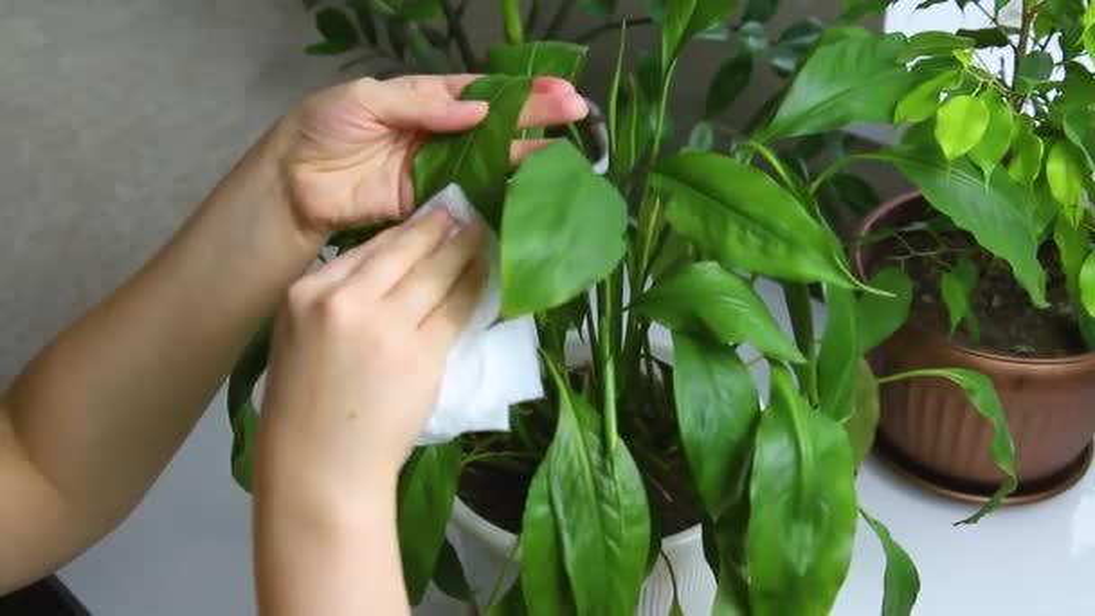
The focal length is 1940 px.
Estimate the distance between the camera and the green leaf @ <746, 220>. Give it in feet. Somewhere near 3.7 ft.
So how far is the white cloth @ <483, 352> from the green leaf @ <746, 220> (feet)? I'd say 0.6 ft.
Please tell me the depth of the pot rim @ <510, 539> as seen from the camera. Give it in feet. 4.3 ft, roughly.
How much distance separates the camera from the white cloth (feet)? Approximately 3.8 ft.
